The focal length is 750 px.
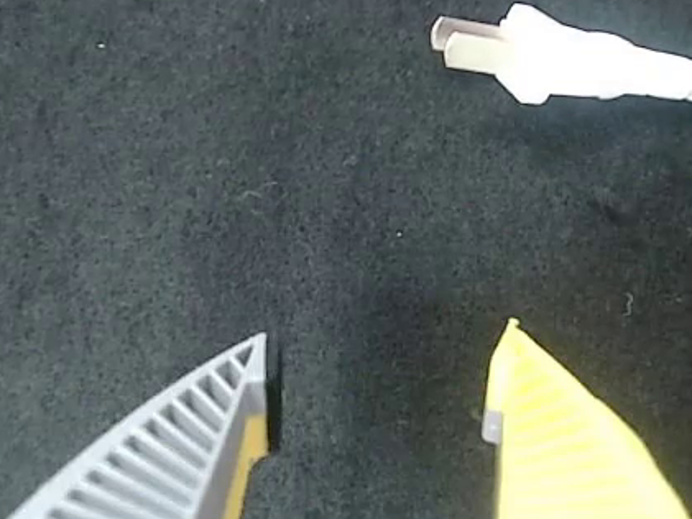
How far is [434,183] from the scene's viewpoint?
15.3 cm

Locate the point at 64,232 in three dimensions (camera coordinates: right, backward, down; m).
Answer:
(-0.059, -0.156, -0.006)

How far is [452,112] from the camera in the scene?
0.15m

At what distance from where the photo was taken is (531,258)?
0.499ft

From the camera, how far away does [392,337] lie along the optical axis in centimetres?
15.3

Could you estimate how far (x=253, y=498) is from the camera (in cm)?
15.4

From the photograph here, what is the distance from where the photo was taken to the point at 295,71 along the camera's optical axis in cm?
15.4

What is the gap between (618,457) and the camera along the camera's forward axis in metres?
0.10

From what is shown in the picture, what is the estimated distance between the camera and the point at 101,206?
155 millimetres

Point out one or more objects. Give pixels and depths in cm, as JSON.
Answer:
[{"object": "white two-prong plug", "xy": [576, 61], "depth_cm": 14.2}]

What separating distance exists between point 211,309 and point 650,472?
90mm

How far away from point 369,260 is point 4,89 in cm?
8.6

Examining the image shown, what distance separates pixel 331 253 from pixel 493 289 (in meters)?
0.03

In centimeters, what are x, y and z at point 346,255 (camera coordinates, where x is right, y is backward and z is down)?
(0.0, -15.4, -0.1)

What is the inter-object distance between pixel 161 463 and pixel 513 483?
0.146 feet
